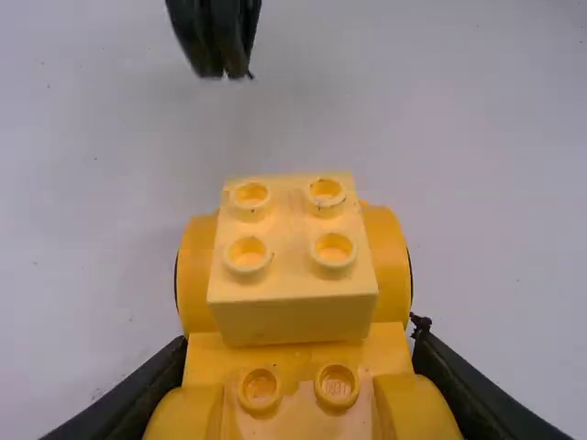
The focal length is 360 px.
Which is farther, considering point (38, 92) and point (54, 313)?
point (38, 92)

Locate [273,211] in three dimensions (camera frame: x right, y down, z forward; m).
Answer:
(-0.006, -0.003, 0.077)

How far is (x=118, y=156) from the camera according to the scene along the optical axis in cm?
15.1

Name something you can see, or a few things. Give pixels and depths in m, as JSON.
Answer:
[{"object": "pale yellow block", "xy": [292, 316], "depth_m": 0.069}]

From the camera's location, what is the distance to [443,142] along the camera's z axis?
6.04 inches

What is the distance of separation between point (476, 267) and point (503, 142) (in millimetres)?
68

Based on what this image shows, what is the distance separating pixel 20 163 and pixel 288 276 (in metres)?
0.15

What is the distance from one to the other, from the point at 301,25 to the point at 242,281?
0.20 m

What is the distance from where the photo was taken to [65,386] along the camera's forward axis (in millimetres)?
98

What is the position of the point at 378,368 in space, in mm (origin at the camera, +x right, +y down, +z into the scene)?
(16, 30, 75)

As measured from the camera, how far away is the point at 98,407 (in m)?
0.06

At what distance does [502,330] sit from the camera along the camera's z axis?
0.10m

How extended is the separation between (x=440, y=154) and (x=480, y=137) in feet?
0.07

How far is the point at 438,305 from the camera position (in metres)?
0.11

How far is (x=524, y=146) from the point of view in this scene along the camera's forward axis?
15.2cm

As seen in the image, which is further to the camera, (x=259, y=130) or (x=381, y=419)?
(x=259, y=130)

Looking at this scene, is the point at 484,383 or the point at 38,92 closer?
the point at 484,383

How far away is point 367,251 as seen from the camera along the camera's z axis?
71 millimetres
